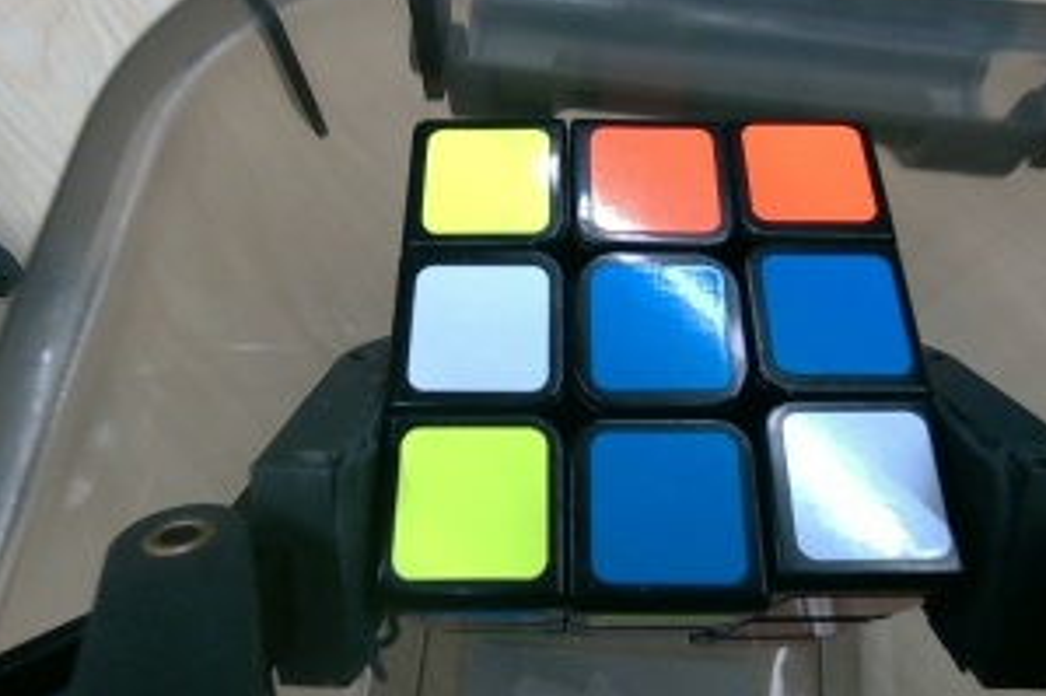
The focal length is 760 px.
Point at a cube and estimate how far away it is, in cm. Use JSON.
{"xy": [662, 351], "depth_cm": 8.2}
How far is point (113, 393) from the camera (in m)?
0.21
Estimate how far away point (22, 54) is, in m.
0.24
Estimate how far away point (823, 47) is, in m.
0.10
